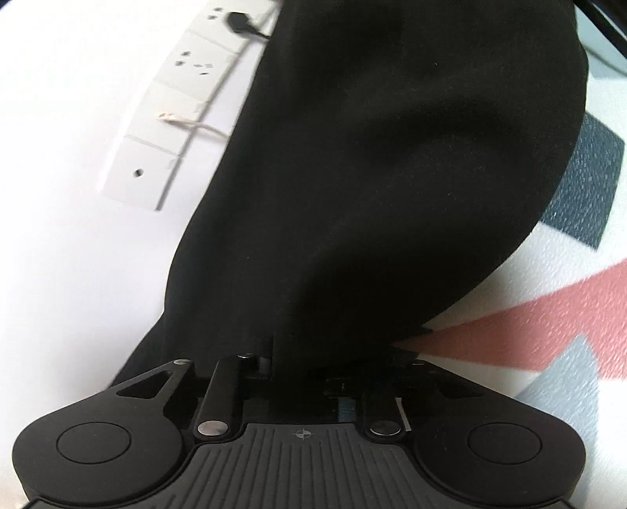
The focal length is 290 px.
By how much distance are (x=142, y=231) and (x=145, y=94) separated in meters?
0.162

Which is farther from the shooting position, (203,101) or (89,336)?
(89,336)

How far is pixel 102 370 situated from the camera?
1.297 feet

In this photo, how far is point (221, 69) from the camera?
0.243 meters

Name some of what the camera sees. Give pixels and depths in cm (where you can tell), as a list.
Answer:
- white power strip (184,98): 24.6 cm
- mat (549,333)

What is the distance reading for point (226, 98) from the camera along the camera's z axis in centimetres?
26.5

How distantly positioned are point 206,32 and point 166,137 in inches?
4.86

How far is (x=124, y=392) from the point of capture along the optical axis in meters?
0.064

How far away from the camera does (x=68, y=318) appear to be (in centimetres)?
32.1

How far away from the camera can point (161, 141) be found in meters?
0.263

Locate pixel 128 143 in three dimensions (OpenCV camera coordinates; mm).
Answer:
(-180, -133, 246)

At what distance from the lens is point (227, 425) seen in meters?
0.056

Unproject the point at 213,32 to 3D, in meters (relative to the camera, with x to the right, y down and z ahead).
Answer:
(-0.088, -0.246, 0.215)

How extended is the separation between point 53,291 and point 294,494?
419 millimetres

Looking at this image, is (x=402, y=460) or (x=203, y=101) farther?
(x=203, y=101)

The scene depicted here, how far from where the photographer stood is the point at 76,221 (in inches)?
10.32

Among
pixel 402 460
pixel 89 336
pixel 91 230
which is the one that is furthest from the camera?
pixel 89 336

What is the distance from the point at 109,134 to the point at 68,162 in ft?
0.188
